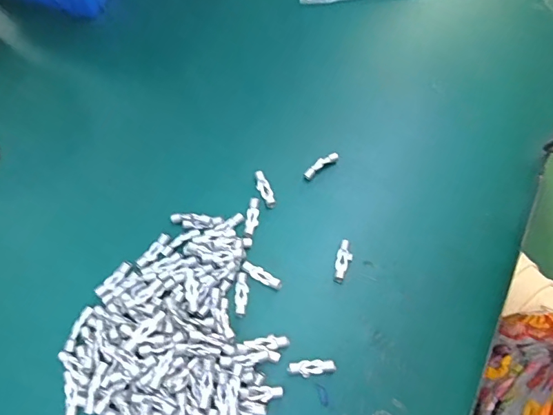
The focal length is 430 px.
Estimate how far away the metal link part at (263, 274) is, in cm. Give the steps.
Edge pixels: (242, 264), (281, 286)
True span ≈ 3.7 cm
Apparent span = √((281 - 242)² + (286 - 264)²) = 45 px
Distance from the camera = focal length · true span / apparent span = 430 · 3.7 / 45 = 35.4 cm
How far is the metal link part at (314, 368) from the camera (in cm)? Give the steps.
Edge pixels: (288, 372), (334, 363)
True span ≈ 3.6 cm
Apparent span = √((334 - 288)² + (372 - 363)²) = 47 px
Distance from the camera = focal length · true span / apparent span = 430 · 3.6 / 47 = 32.9 cm
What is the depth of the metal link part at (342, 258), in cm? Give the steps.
Edge pixels: (349, 242), (333, 279)
True span ≈ 3.4 cm
Apparent span = √((349 - 333)² + (279 - 242)²) = 40 px
Distance from the camera = focal length · true span / apparent span = 430 · 3.4 / 40 = 36.5 cm
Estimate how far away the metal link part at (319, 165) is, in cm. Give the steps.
Edge pixels: (303, 177), (337, 153)
True span ≈ 3.8 cm
Apparent span = √((337 - 303)² + (177 - 153)²) = 42 px
Distance from the camera = focal length · true span / apparent span = 430 · 3.8 / 42 = 38.9 cm
